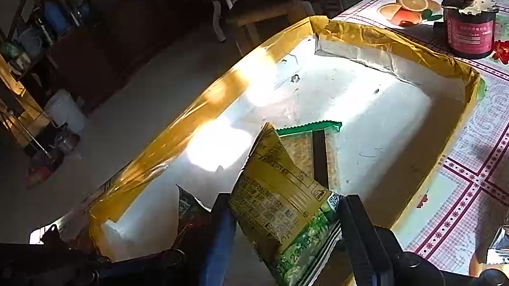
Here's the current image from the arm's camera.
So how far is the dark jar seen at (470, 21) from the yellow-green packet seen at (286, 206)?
roughly 25.0 cm
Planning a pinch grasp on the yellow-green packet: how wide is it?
Just about 3.4 cm.
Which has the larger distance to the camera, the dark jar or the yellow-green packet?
The dark jar is deeper.
